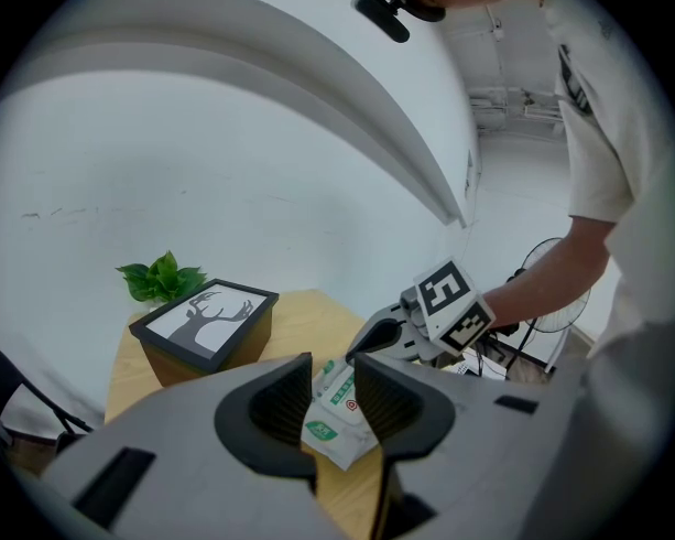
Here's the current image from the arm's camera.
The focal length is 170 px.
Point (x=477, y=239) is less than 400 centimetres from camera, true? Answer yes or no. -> Yes
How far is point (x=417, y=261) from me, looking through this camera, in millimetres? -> 1367 millimetres
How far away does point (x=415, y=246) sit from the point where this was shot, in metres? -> 1.234 metres
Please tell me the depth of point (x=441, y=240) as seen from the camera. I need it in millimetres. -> 1728 millimetres
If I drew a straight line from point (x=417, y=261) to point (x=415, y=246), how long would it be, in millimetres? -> 195 millimetres
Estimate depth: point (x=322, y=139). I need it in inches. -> 18.6 inches
